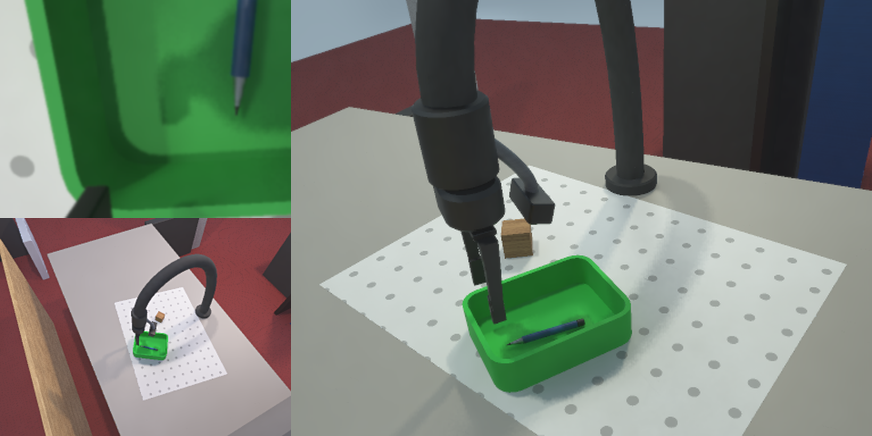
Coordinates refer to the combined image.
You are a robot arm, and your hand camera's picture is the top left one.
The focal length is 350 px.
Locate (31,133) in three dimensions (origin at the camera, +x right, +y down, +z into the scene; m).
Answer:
(-0.056, 0.012, 0.192)

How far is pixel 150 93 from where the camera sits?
0.559 feet

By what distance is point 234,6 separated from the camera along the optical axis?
151mm

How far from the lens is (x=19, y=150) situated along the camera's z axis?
196 millimetres

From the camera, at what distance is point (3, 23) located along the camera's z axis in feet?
0.581

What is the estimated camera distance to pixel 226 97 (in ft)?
0.537

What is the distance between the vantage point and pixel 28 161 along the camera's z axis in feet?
0.647

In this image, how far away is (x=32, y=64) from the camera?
18.1 cm

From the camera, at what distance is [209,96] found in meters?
0.165

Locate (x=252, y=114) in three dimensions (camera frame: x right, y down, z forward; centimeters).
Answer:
(5.2, 0.3, 16.4)
